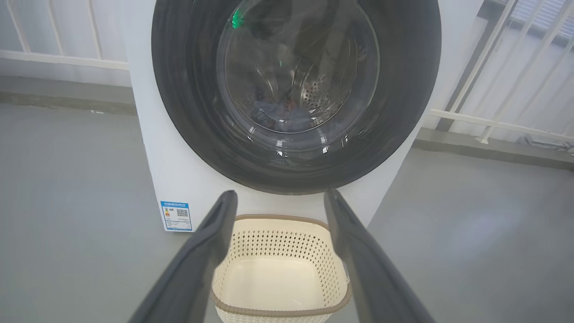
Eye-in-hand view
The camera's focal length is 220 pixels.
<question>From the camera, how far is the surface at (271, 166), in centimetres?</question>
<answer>Around 45.3 centimetres.</answer>
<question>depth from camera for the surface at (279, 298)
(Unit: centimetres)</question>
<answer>Maybe 51.0 centimetres.</answer>
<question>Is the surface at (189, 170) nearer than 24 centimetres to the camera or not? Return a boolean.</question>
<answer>false</answer>
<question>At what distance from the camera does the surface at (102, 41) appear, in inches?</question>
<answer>39.1 inches.</answer>
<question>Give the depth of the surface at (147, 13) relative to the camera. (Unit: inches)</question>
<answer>The depth is 12.9 inches.</answer>
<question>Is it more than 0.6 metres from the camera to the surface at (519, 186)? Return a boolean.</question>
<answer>true</answer>
